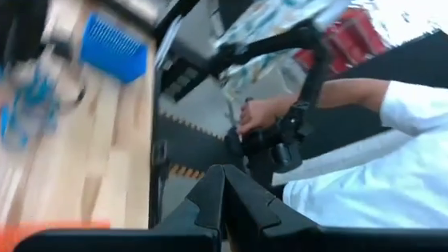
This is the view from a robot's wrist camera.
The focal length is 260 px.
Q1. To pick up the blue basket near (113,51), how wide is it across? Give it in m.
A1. 0.151 meters

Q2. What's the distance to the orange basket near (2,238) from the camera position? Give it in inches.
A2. 13.4 inches

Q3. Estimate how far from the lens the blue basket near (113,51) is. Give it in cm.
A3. 62.6 centimeters

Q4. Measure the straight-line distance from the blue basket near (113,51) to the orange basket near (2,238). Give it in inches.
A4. 17.5 inches

